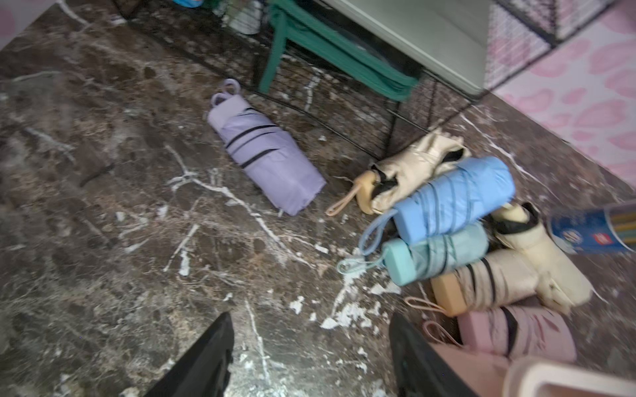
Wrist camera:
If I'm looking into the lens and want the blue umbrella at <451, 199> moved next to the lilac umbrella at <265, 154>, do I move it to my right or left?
Right
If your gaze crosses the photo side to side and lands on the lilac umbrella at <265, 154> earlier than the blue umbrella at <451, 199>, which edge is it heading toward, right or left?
Right
